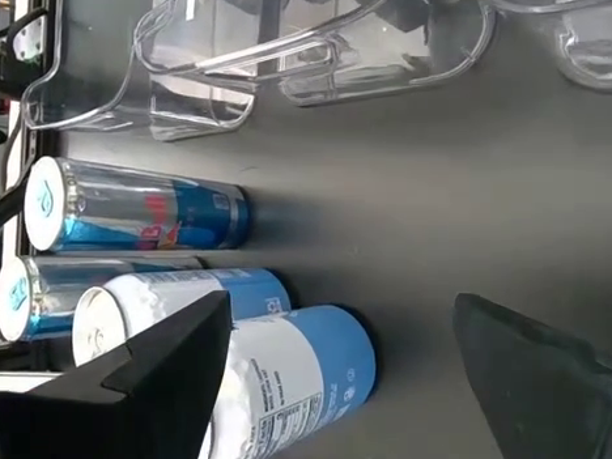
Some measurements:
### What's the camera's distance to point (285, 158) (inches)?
11.9 inches.

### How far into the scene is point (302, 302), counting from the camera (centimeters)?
29.0 centimeters.

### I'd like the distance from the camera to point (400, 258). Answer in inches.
9.7 inches.

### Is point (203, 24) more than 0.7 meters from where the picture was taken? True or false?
False.

